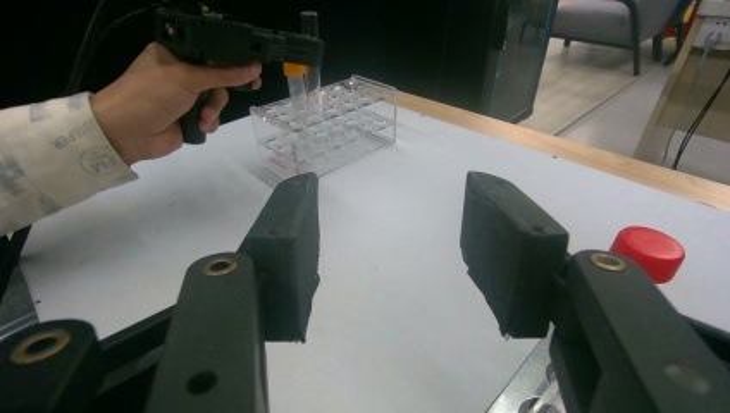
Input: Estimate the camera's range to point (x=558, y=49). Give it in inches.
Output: Estimated at 138.0 in.
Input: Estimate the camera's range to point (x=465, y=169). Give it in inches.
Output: Estimated at 17.2 in.
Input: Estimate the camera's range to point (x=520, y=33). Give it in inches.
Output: Estimated at 62.7 in.
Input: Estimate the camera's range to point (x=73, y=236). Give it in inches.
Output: Estimated at 13.9 in.
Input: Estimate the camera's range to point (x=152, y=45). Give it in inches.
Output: Estimated at 11.6 in.
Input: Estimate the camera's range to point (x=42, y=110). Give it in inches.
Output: Estimated at 10.7 in.
